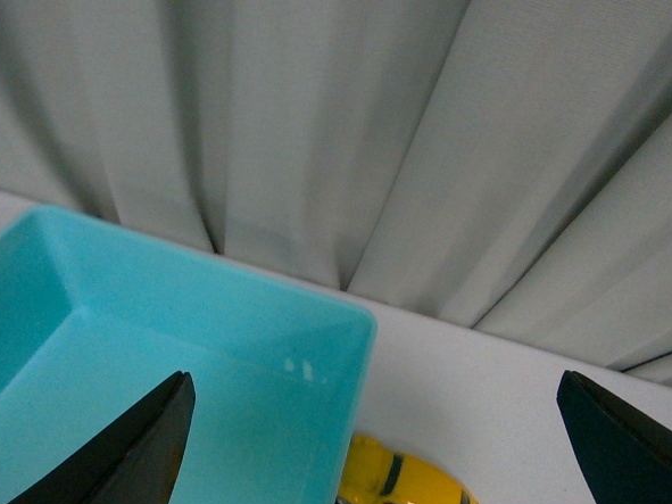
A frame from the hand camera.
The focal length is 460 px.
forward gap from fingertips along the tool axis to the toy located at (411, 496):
10.2 cm
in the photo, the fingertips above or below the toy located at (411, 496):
above
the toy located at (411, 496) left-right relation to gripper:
right
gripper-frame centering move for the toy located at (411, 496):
right 4.4 cm, down 19.4 cm
